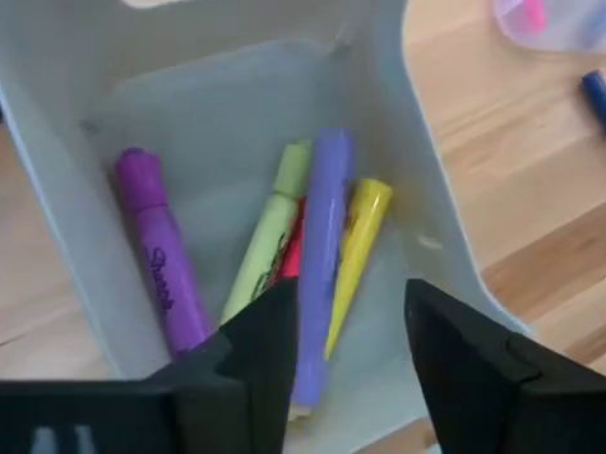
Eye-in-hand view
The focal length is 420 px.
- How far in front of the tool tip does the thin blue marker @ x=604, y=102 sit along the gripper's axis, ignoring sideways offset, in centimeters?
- 17.1 cm more.
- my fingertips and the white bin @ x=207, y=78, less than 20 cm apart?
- yes
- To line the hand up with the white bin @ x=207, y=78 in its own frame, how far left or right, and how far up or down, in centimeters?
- To center the white bin @ x=207, y=78 on the tool axis, the gripper moves 6.5 cm to the left and 5.6 cm up.
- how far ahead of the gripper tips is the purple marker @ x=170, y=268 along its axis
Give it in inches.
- 2.3 in in the pointing direction.
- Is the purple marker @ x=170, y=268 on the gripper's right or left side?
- Left for the purple marker @ x=170, y=268.
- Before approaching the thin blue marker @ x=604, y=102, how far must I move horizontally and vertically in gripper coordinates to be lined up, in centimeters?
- Shift 16.5 cm to the right and 4.2 cm up.
